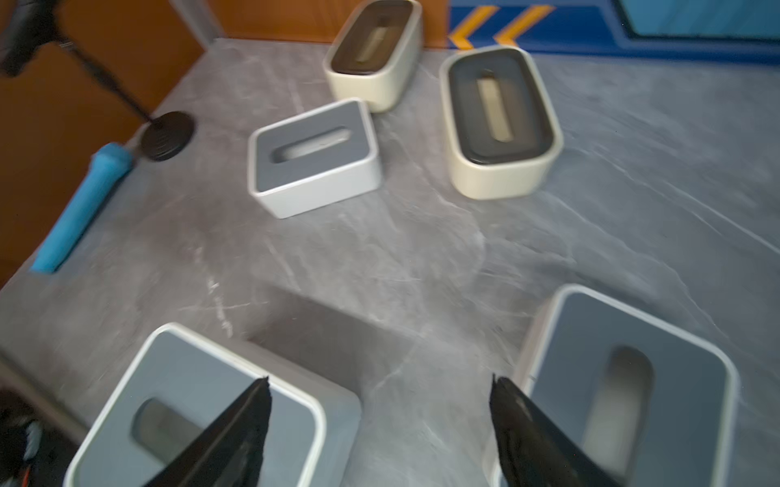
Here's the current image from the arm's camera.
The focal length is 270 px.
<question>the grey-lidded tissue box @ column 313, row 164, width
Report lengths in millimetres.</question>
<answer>about 187mm</answer>
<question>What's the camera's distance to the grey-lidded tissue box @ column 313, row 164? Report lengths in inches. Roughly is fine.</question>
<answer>about 15in</answer>
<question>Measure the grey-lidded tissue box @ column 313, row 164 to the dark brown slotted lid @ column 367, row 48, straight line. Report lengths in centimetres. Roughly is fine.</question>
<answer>about 23cm</answer>
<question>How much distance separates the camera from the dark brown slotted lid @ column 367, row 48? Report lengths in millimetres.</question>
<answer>about 451mm</answer>
